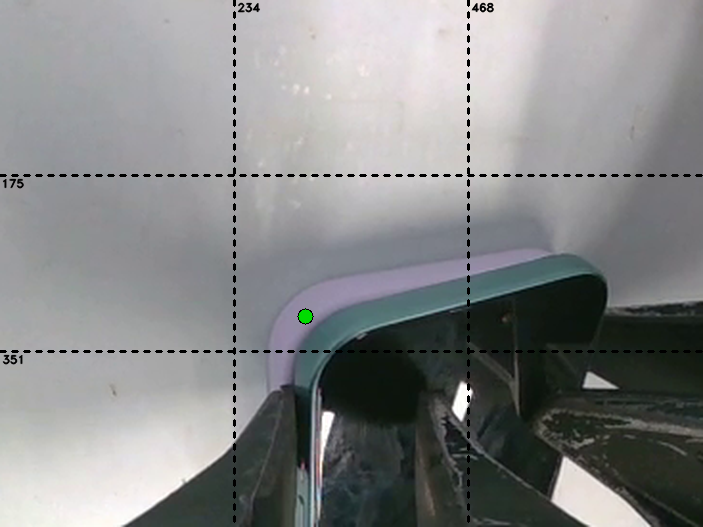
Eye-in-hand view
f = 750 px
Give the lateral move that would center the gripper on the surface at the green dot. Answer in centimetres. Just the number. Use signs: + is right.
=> -1.0
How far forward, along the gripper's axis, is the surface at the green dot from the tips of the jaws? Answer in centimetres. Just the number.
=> 1.2
